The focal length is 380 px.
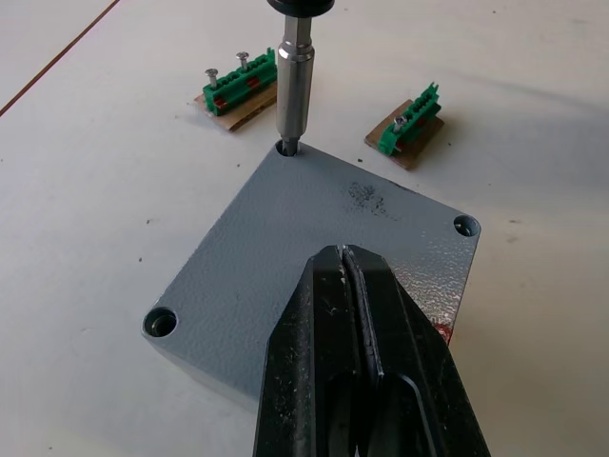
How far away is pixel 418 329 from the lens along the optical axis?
0.222 ft

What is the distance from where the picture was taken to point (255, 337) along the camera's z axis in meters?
0.095

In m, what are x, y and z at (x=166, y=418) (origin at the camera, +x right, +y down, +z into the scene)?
(-0.048, 0.067, 0.131)

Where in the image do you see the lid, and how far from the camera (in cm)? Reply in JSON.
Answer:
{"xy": [271, 243], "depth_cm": 10.4}

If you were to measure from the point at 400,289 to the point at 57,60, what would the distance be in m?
0.242

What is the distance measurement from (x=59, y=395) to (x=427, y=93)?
21.5 centimetres

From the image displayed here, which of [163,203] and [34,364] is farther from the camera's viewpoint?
[163,203]

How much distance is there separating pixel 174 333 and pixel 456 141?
18.2cm

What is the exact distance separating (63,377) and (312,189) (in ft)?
0.374

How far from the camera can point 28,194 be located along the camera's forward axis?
170 millimetres

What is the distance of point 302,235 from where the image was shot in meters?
0.106

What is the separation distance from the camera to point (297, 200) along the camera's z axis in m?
0.112

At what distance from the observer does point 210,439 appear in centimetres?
12.9

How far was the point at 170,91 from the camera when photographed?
0.212m

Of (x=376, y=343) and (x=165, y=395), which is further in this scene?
(x=165, y=395)

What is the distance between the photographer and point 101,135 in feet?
0.629

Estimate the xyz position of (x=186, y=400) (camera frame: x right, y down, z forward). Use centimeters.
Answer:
(-4.3, 6.2, 13.5)

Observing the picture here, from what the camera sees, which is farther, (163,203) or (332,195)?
(163,203)
